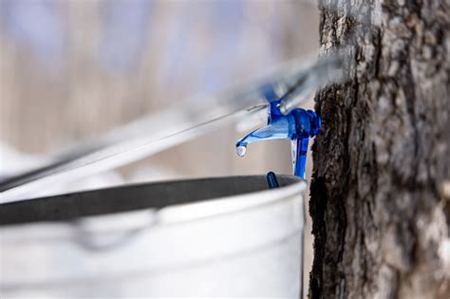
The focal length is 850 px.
1. Width of the blue plastic fitting please. Tell me briefly.
The breadth of the blue plastic fitting is about 2.4 in.
2. How much distance separates the camera from the blue plastic fitting? Tell me briefly.
The depth of the blue plastic fitting is 24.9 in.
